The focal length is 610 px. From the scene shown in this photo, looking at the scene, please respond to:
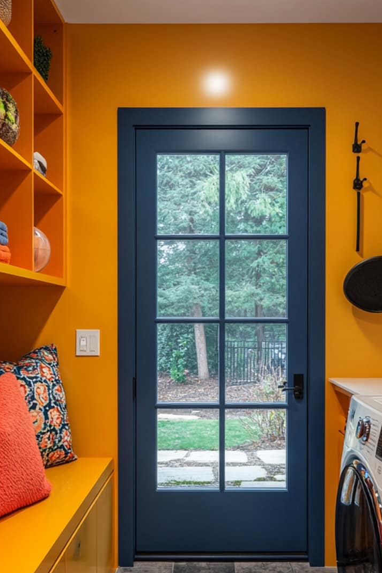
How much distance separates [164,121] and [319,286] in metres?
1.04

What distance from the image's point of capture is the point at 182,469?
2.82 meters

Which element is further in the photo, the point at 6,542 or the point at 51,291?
the point at 51,291

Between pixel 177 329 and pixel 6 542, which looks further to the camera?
pixel 177 329

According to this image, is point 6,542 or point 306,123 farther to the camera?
point 306,123

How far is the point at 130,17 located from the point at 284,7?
70cm

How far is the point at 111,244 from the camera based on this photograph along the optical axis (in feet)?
9.42

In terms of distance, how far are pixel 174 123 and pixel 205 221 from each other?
0.47 meters

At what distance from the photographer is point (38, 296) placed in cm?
285

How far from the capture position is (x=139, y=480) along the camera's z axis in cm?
281

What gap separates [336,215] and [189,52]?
1.01 meters

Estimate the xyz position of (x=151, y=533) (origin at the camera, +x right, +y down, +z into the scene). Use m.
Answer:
(-0.19, 1.16, 2.79)

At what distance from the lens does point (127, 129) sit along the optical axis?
2.89 m

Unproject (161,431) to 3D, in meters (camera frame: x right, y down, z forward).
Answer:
(-0.14, 0.69, 2.83)

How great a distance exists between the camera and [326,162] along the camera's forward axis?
9.32 ft

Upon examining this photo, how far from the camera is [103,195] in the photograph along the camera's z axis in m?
2.89

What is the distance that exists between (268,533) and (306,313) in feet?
3.43

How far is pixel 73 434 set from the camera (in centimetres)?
283

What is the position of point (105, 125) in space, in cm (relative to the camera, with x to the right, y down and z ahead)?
(-39, -74, 291)

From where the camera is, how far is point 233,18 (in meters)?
2.86

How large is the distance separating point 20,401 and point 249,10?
6.35 feet
